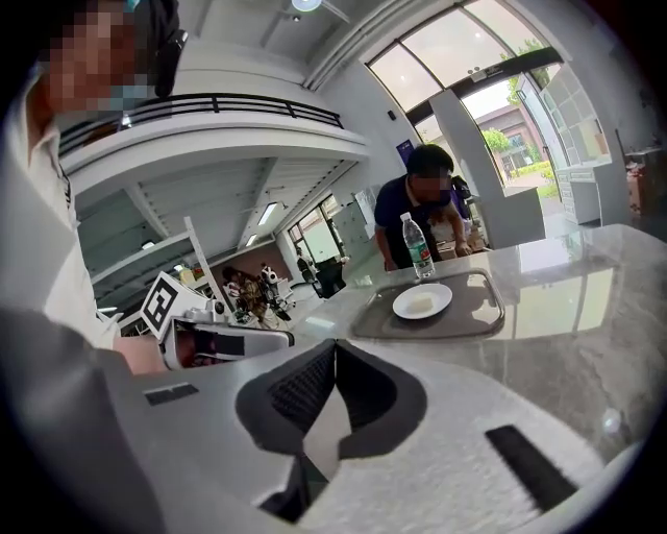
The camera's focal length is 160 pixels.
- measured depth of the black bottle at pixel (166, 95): no black bottle visible
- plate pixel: (439, 298)
